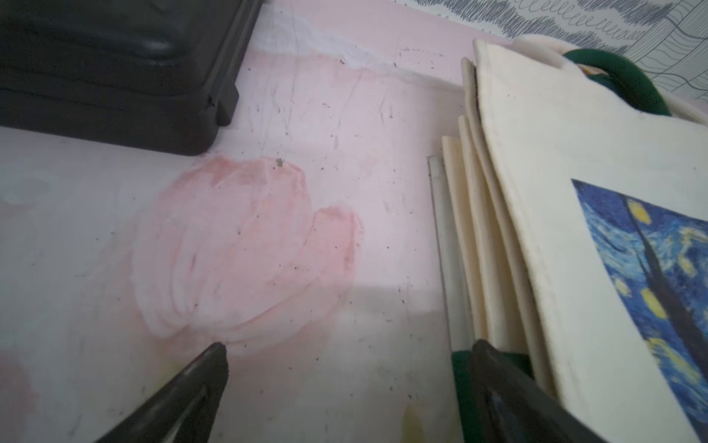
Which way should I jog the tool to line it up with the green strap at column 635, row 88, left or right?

Easy: right.

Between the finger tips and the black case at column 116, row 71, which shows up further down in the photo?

The finger tips are further down in the photo.

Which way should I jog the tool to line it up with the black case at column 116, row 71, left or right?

Easy: left.

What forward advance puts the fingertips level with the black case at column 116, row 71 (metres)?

Approx. 0.047 m.

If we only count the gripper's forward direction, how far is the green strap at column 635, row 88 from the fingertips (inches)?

8.8 in ahead.

